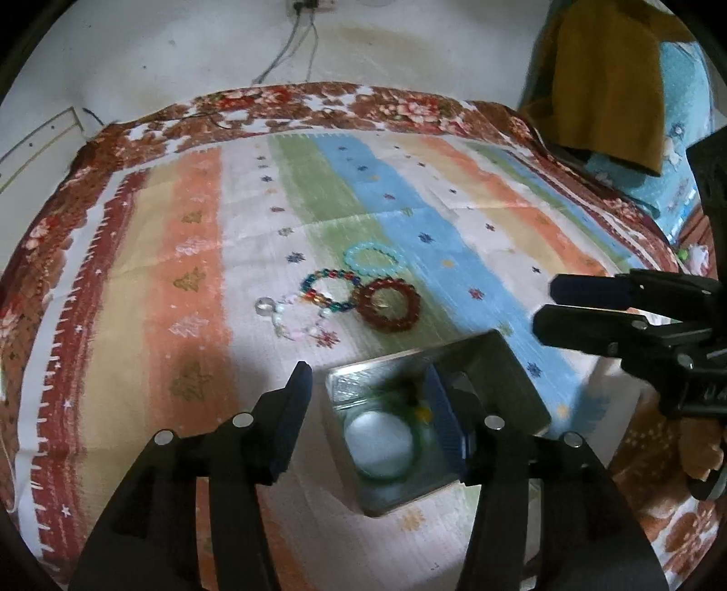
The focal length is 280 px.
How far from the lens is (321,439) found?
195mm

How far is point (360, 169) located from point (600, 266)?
1.774 feet

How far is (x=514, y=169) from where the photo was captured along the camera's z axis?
728 mm

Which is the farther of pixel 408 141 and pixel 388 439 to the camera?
pixel 408 141

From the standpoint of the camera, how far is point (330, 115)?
2.470ft

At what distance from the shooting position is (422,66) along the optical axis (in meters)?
0.87

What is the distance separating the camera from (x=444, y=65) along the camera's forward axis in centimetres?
88.1

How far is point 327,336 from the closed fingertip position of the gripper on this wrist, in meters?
0.14

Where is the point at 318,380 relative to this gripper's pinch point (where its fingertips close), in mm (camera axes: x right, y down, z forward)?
(-42, 34, 98)

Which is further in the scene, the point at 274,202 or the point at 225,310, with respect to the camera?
the point at 274,202

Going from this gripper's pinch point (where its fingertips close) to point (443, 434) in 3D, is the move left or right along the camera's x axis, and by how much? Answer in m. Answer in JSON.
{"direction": "right", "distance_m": 0.026}

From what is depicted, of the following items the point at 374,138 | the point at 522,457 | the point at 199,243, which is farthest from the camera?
the point at 374,138

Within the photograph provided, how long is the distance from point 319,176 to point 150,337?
1.268ft

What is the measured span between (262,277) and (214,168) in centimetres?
34.8

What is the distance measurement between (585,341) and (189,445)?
0.478ft

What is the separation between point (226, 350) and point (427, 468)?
0.20m

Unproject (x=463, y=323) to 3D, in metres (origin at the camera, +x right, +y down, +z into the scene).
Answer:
(0.105, 0.025, 0.294)

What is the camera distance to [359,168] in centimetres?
51.1

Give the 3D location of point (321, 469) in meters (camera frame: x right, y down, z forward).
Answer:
(-0.034, 0.126, 0.178)

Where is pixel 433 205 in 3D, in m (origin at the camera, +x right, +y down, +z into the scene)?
(0.113, -0.163, 0.454)

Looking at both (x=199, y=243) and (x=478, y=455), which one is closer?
(x=478, y=455)

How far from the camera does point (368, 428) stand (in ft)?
0.68

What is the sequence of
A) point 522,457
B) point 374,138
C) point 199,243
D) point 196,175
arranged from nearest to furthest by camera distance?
1. point 522,457
2. point 199,243
3. point 196,175
4. point 374,138

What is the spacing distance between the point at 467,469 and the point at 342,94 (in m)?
1.09

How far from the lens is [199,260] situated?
11.73 inches

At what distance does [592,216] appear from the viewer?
62.8 cm

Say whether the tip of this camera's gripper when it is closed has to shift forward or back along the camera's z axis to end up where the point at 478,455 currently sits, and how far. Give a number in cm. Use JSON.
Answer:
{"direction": "back", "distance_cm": 6.3}
